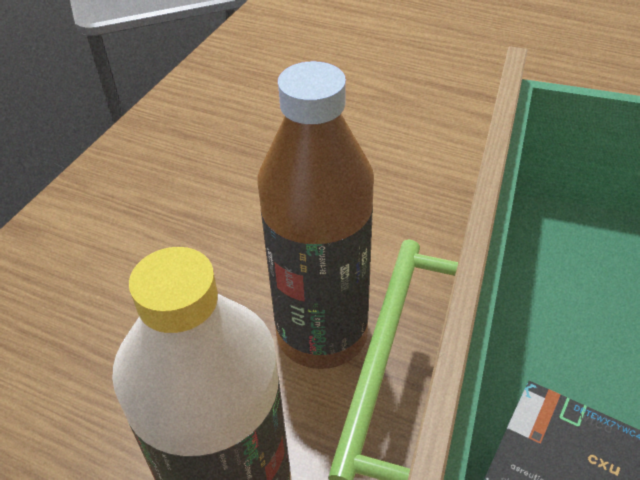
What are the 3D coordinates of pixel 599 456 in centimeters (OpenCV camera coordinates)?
(11.9, 9.2, 29.1)

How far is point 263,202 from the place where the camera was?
34.0 centimetres

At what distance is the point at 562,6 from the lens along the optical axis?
0.720m

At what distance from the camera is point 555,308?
0.430 meters

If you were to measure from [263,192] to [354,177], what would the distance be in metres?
0.046

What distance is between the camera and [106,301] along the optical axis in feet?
1.515

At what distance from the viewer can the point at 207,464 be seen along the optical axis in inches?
10.99

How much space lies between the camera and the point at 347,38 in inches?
27.05

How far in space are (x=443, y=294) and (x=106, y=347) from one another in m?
0.221

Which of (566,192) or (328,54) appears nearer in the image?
(566,192)

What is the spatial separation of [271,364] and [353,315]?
0.397ft

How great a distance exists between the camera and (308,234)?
13.20 inches

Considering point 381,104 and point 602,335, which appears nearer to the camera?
point 602,335

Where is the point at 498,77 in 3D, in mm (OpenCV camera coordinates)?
(165, -150, 633)

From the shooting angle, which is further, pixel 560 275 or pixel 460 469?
pixel 560 275

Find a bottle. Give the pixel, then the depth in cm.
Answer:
(199, 377), 25.5 cm

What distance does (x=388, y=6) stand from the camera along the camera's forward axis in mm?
730

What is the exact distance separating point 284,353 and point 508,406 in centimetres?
13.7
